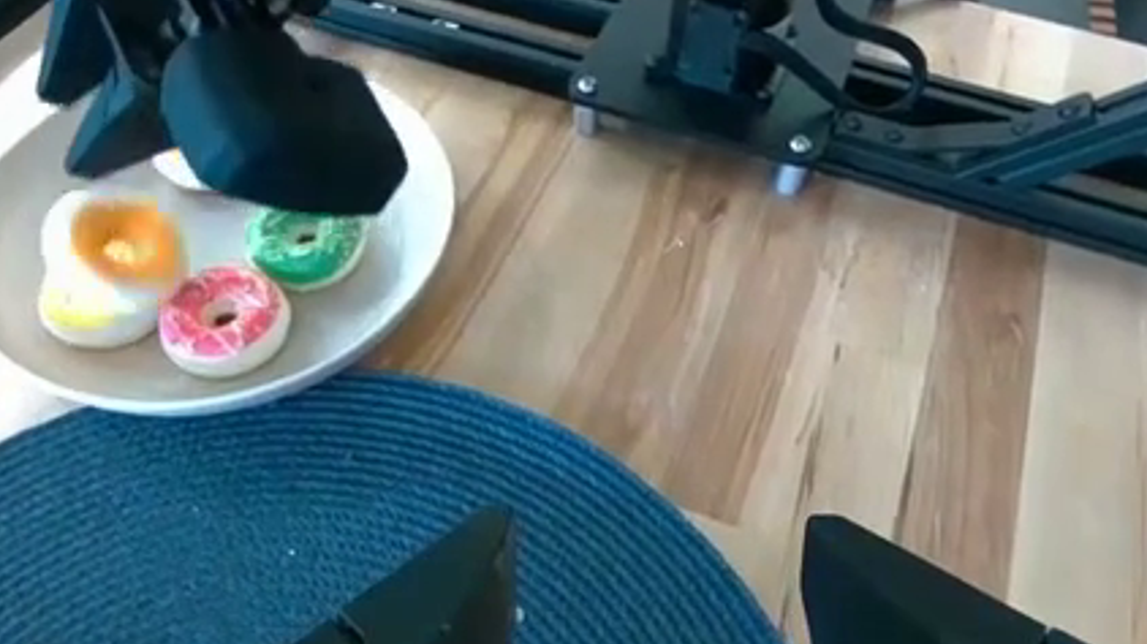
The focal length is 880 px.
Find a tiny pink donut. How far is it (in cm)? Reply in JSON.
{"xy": [226, 311], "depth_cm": 35.2}
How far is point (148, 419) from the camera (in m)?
0.347
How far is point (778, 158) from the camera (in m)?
0.428
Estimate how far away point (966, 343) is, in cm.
39.4
